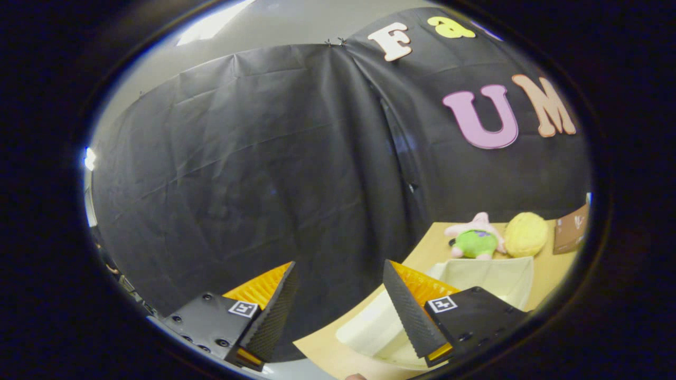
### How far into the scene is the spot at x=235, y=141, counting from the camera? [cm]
46.5 cm

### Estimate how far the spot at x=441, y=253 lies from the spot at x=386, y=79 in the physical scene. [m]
0.979 m

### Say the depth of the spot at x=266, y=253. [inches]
20.0 in

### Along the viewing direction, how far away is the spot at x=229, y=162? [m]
0.458 m

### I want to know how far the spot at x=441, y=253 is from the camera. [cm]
49.2 cm

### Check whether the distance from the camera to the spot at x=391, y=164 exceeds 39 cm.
yes

